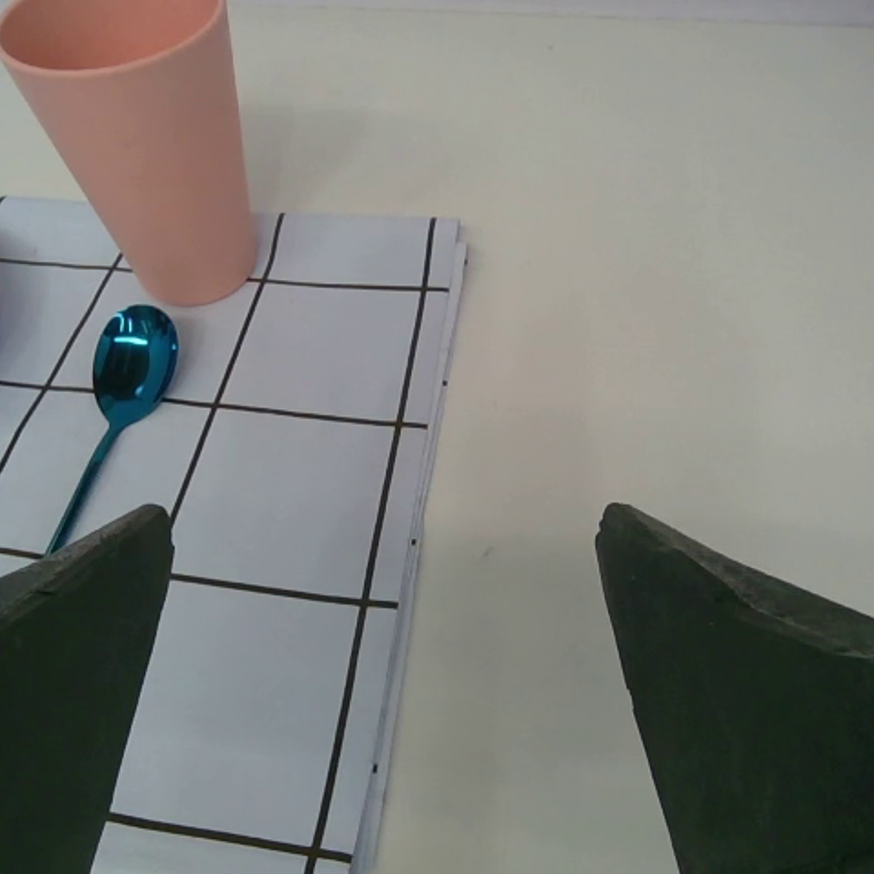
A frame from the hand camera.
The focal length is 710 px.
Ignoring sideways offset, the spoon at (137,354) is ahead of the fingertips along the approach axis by 140 millimeters.
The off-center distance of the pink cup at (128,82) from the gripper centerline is 90 millimeters left.
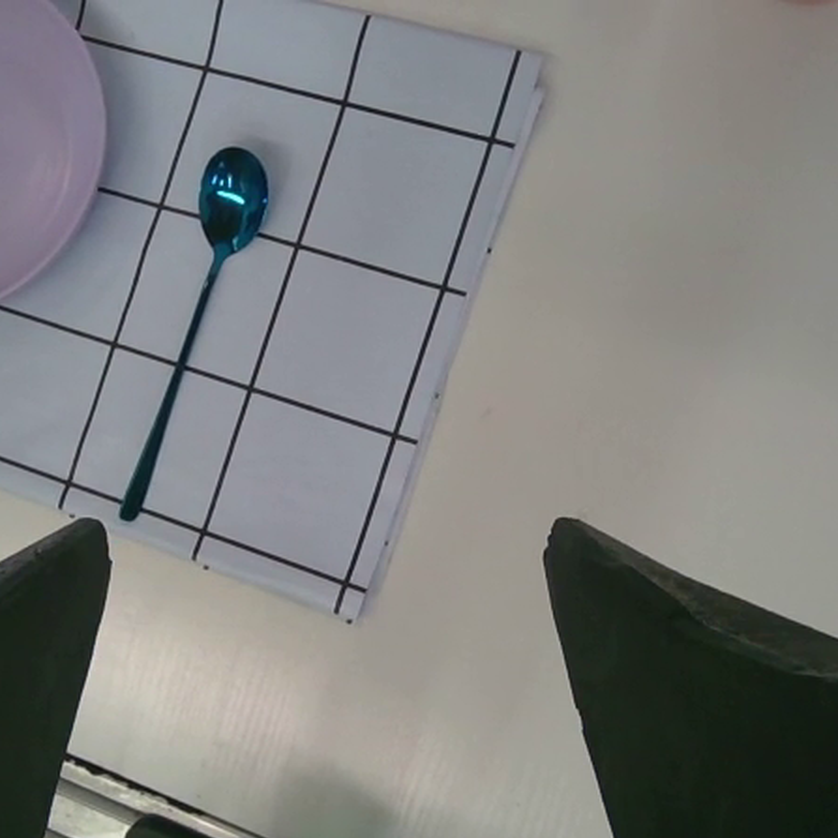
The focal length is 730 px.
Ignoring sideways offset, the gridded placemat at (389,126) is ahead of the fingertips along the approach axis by 303 millimeters.
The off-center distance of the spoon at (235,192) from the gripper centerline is 47 millimeters left.
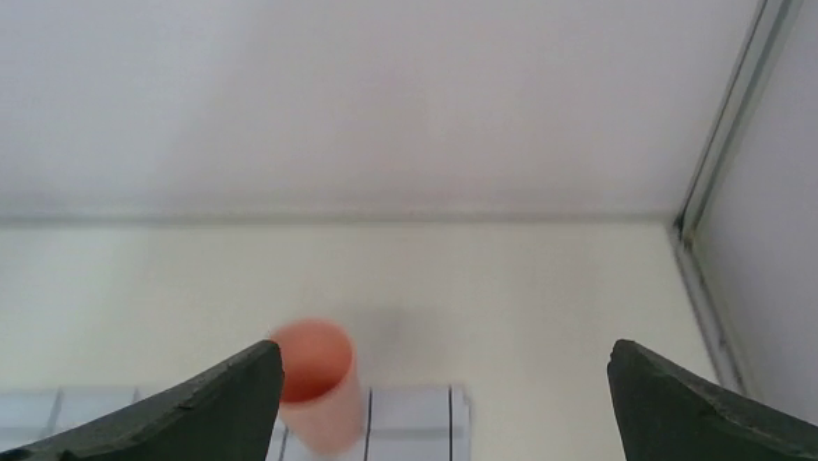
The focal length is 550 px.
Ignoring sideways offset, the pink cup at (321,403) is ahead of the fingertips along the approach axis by 118 millimeters.
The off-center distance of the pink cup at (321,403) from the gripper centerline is 99 millimeters left.
